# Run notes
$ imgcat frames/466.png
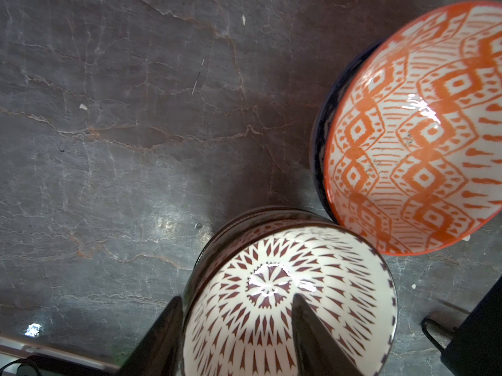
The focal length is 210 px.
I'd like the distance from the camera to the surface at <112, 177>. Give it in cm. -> 17.0 cm
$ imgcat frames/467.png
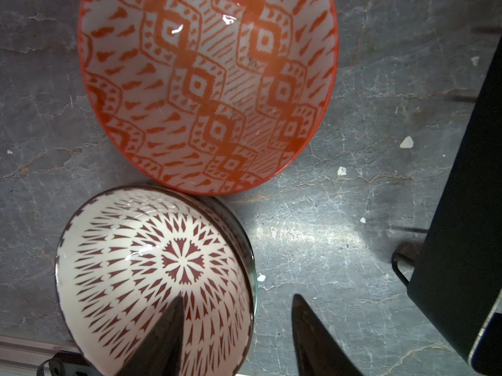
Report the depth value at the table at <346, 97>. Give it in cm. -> 16.0 cm
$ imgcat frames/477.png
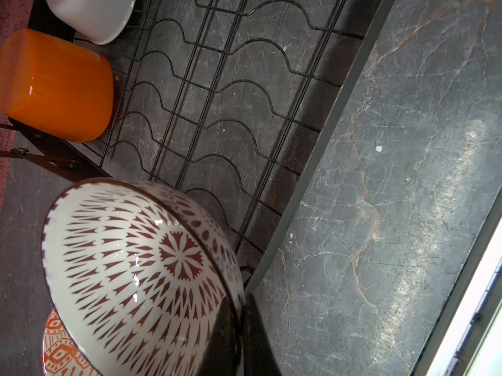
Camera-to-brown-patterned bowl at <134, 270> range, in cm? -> 13.8 cm
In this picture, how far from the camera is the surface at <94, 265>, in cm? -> 12.5 cm
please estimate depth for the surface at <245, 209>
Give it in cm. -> 22.2 cm
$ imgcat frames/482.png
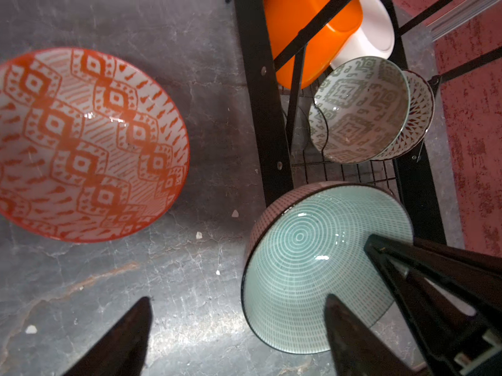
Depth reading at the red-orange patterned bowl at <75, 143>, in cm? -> 15.6 cm
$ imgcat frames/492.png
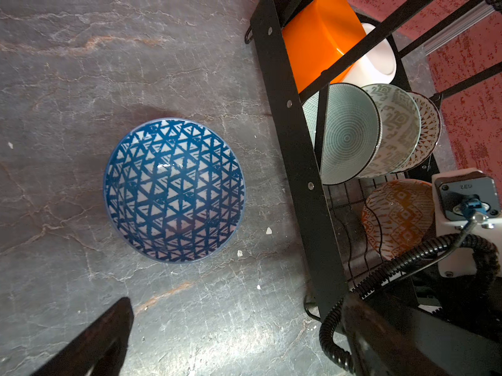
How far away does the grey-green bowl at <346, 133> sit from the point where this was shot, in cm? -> 26.6 cm
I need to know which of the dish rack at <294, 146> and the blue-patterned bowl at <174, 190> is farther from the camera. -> the dish rack
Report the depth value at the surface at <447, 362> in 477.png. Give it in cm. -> 16.5 cm
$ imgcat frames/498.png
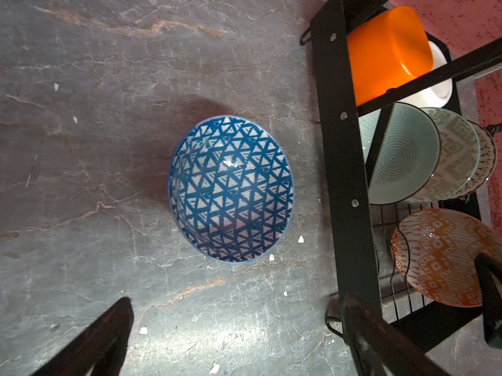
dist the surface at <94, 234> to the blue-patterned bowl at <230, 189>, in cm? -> 12.8 cm
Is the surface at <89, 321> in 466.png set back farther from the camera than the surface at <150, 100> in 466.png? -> yes
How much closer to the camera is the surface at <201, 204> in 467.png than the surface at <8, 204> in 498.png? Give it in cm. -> 3.7 cm
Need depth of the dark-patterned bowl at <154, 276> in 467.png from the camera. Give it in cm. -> 15.4 cm
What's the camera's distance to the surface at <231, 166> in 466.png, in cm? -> 17.7 cm
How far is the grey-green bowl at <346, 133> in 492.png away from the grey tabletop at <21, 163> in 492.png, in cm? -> 33.0 cm
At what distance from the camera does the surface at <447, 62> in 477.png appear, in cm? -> 16.7 cm
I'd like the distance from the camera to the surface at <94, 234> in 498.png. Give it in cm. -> 17.1 cm
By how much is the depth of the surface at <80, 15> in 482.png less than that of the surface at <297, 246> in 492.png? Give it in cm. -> 9.7 cm
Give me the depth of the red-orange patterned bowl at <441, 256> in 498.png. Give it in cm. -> 33.6 cm
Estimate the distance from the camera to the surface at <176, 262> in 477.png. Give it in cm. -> 14.0 cm
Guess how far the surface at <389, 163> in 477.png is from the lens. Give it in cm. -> 17.9 cm
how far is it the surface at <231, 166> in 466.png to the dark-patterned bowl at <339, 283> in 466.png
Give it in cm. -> 11.1 cm
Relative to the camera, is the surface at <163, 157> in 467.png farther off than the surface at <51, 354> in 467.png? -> no
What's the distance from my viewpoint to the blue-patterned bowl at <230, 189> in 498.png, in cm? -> 22.6 cm
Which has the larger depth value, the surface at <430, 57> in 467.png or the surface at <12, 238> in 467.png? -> the surface at <12, 238> in 467.png
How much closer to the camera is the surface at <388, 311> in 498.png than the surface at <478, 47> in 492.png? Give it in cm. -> 26.7 cm
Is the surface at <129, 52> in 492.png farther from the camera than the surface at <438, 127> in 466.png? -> yes
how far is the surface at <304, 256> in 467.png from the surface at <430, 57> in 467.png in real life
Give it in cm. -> 16.4 cm
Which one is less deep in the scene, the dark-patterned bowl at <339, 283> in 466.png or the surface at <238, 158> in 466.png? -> the dark-patterned bowl at <339, 283> in 466.png
